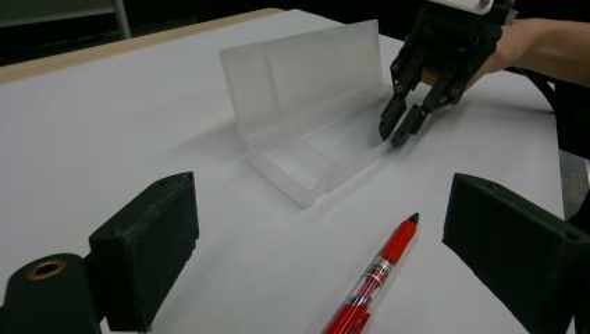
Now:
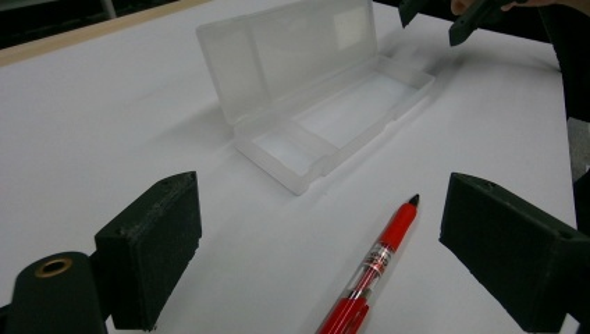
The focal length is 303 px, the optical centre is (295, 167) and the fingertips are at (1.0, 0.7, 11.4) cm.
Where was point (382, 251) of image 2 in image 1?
[384, 263]
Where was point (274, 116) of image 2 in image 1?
[285, 134]
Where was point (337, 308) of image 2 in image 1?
[340, 314]
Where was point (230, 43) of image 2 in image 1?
[249, 66]
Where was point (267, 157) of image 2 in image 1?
[277, 172]
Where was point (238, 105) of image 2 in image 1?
[252, 121]
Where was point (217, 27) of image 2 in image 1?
[239, 50]
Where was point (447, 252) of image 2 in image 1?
[448, 257]
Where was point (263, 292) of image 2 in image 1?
[268, 297]
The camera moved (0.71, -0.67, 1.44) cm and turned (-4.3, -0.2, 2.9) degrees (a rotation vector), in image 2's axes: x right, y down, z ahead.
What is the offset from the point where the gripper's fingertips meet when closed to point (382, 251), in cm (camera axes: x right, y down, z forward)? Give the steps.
Same point in image 1: (384, 263)
Lens distortion: small
Corrected for the turn = (384, 263) rotated by (4.3, 0.2, -2.9) degrees = (387, 234)
Shift in y = 234 - 251 = -17 px
Pixels from centre = 234 - 167 = 67 px
Depth = (focal length * move down - pixels from centre * move ahead) / shift = (303 * (-0.67) - 67 * 1.44) / (-17) = (-203.01 - 96.48) / (-17) = -299.49 / (-17) = 17.6 cm
Right of the camera = (x - centre x) * depth / focal length = (382 - 295) * 17.6 / 303 = 5.1 cm
Down from the camera = (y - centre y) * depth / focal length = (251 - 167) * 17.6 / 303 = 4.9 cm
Offset = (right, down, depth) - fingertips = (5.1, 4.9, 17.6) - (1.0, 0.7, 11.4) = (4.1, 4.2, 6.2) cm
Is that point where the fingertips would close? no
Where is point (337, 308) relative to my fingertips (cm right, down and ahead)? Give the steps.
Same point in image 1: (340, 314)
Lens distortion: small
Corrected for the turn = (340, 314) rotated by (4.3, 0.2, -2.9) degrees = (346, 285)
Shift in y = 285 - 308 = -23 px
Pixels from centre = 285 - 167 = 118 px
Depth = (focal length * move down - pixels from centre * move ahead) / shift = (303 * (-0.67) - 118 * 1.44) / (-23) = (-203.01 - 169.92) / (-23) = -372.93 / (-23) = 16.2 cm
Right of the camera = (x - centre x) * depth / focal length = (337 - 295) * 16.2 / 303 = 2.2 cm
Down from the camera = (y - centre y) * depth / focal length = (308 - 167) * 16.2 / 303 = 7.5 cm
Offset = (right, down, depth) - fingertips = (2.2, 7.5, 16.2) - (1.0, 0.7, 11.4) = (1.2, 6.8, 4.8) cm
Is that point where the fingertips would close? no
